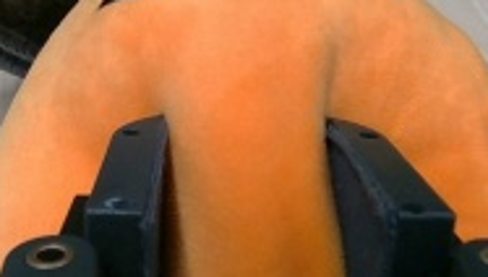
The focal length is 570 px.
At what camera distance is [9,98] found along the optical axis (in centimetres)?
21.2

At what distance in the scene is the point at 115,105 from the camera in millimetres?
99

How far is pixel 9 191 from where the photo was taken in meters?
0.099

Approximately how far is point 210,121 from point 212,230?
1.7 centimetres

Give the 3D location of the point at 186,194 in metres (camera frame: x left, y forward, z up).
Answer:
(0.009, 0.087, -0.009)

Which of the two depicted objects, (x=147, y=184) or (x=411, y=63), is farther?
(x=411, y=63)

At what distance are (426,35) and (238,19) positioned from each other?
0.036 meters

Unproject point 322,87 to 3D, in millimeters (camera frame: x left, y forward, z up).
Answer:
(-13, 96, 9)

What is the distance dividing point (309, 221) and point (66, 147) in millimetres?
45

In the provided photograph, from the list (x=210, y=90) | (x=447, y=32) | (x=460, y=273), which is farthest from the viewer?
(x=447, y=32)

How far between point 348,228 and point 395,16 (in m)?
0.049

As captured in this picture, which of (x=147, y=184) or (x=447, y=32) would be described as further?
(x=447, y=32)

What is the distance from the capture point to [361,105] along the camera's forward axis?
0.339 ft

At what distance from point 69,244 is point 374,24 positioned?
2.91 inches

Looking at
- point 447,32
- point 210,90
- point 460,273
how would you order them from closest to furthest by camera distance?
point 460,273, point 210,90, point 447,32

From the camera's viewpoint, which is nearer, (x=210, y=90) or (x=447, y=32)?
(x=210, y=90)

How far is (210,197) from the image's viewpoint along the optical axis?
0.086 meters

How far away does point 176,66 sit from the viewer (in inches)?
3.69

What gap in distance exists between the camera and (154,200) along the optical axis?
0.244 ft

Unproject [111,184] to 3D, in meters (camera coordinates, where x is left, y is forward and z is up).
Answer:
(0.018, 0.076, -0.006)

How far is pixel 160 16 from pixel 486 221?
0.066 meters

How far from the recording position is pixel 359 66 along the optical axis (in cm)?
10.3

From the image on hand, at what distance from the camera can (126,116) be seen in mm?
99
